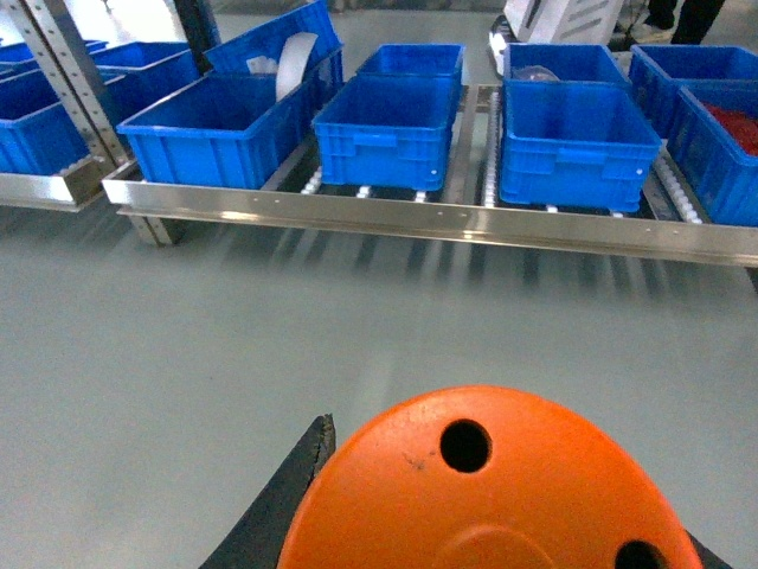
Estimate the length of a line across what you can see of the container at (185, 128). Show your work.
True size ≈ 51.6 cm
Endpoints: (119, 126), (304, 134)
Size in pixels = √((304 - 119)² + (134 - 126)²) = 185 px
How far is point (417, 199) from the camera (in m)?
1.21
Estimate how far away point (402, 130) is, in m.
1.12
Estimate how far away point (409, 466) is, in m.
0.07
